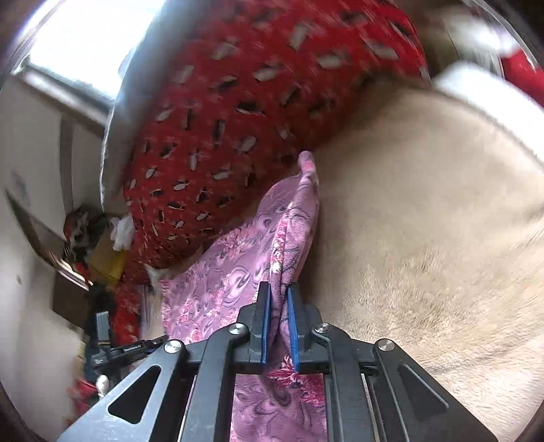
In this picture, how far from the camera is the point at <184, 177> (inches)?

The point at <184, 177> sits about 15.8 inches away.

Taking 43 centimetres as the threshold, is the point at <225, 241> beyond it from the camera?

No

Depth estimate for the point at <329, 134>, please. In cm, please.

That's 26.2 centimetres.

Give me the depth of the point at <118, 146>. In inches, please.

12.5 inches, roughly.

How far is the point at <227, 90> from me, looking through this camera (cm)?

I'd say 26.3 centimetres.

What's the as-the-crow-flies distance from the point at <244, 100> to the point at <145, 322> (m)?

roughly 0.845 metres

